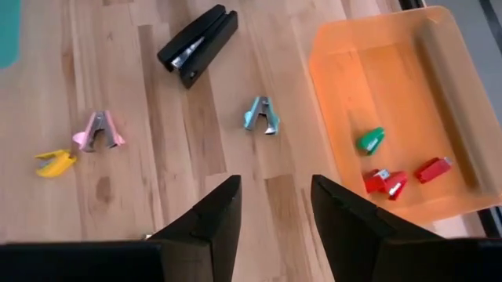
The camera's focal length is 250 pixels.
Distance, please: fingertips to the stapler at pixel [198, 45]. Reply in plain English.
Close to 0.281 m.

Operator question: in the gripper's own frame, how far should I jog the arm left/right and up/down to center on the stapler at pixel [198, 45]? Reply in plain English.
Shift 0.087 m left and 0.058 m up.

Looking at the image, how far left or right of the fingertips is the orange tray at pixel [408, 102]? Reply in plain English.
Just about 0.211 m right.

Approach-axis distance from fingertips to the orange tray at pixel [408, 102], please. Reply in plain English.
About 0.269 m along the axis.

